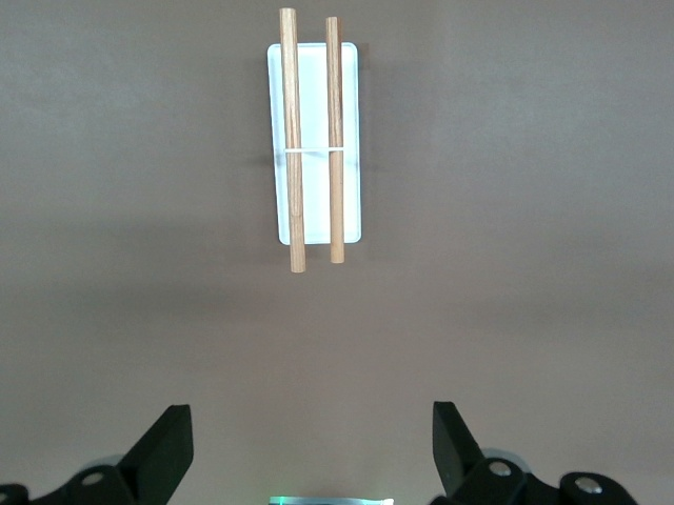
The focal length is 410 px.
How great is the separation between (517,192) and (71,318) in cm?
61.1

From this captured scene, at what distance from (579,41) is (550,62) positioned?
0.134 feet

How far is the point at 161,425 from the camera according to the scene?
13.5cm

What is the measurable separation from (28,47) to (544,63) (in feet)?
1.987

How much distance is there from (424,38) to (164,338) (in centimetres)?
50.6

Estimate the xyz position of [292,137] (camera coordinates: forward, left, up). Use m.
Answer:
(0.376, 0.044, 0.111)

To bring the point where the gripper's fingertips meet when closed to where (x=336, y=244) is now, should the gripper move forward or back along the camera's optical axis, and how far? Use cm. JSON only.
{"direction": "forward", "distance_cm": 27.2}

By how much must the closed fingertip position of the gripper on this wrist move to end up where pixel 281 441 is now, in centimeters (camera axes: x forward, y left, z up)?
(43.1, 7.5, -20.8)

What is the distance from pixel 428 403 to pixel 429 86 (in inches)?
16.93

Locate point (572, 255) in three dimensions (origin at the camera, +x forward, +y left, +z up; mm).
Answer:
(544, -312, 3)

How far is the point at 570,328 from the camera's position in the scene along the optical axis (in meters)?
0.569

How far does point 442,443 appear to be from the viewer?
0.136 metres

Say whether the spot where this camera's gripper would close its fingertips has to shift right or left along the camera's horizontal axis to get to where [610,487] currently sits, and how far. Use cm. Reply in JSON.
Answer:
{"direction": "right", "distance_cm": 7.2}

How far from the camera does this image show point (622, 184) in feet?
1.721

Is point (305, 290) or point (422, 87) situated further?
point (305, 290)

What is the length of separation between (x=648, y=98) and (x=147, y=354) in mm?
727

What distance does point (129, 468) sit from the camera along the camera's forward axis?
114 mm

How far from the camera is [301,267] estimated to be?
412 mm

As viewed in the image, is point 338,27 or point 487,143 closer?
point 338,27

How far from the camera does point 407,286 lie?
0.547 metres

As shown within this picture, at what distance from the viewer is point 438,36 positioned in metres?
0.479

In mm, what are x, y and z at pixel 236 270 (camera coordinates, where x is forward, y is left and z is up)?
(535, 136, -18)

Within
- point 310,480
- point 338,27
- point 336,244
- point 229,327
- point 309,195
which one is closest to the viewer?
point 338,27

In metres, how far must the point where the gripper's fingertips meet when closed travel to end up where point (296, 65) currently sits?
0.307

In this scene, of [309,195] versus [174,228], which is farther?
[174,228]

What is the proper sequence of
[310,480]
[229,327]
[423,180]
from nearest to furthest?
[423,180] < [229,327] < [310,480]

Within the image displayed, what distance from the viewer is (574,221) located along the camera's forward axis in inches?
21.01
